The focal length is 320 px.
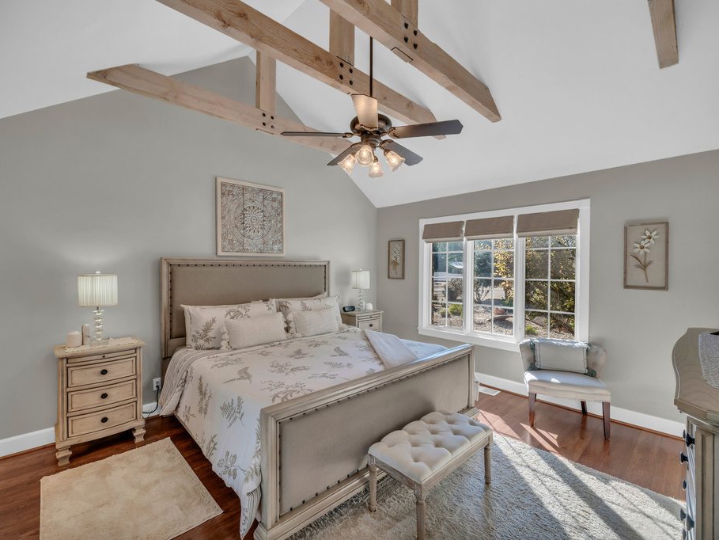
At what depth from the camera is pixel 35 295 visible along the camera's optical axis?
2.58m

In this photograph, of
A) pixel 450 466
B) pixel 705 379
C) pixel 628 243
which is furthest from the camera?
pixel 628 243

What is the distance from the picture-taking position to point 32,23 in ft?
4.91

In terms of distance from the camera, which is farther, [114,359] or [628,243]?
[628,243]

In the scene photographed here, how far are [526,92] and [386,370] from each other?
2.60 metres

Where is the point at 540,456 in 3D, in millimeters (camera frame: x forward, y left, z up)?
(2450, -1369, -1408)

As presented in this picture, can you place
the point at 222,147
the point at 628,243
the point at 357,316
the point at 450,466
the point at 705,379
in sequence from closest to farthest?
the point at 705,379
the point at 450,466
the point at 628,243
the point at 222,147
the point at 357,316

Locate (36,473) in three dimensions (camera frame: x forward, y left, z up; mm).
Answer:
(2256, 2243, -1415)

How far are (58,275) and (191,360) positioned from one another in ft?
4.23

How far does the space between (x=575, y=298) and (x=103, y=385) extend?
4320mm

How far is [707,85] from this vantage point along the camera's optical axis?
2.26 m

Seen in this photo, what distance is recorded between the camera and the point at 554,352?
3117 mm

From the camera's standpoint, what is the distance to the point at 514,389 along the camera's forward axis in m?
3.71

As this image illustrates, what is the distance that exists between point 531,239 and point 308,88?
123 inches

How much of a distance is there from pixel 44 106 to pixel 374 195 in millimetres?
3702

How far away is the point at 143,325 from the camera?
3.07m

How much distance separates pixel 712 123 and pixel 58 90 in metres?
4.78

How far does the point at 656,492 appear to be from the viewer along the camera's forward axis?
205 centimetres

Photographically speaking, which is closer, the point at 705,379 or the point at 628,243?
the point at 705,379

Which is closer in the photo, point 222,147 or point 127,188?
point 127,188

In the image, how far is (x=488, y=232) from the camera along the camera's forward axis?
3881 millimetres

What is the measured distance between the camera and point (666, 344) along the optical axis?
2.83 meters

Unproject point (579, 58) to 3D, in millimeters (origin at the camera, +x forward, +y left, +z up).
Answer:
(2381, -1615, 1555)
